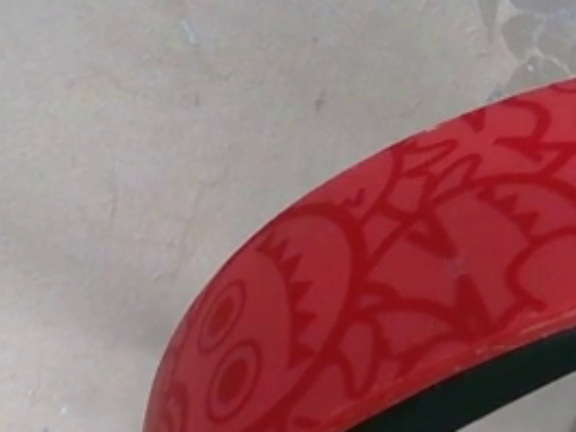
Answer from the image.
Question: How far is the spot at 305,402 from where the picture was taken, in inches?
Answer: About 3.5 inches from the camera.

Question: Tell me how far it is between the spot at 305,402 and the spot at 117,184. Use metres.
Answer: About 0.243 metres, straight-line.

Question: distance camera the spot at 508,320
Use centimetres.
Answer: 8.2 centimetres.

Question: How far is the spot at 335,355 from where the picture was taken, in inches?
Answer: I'd estimate 3.5 inches.

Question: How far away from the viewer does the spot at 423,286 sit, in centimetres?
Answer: About 8.8 centimetres from the camera.

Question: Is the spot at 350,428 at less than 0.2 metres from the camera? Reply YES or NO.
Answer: YES

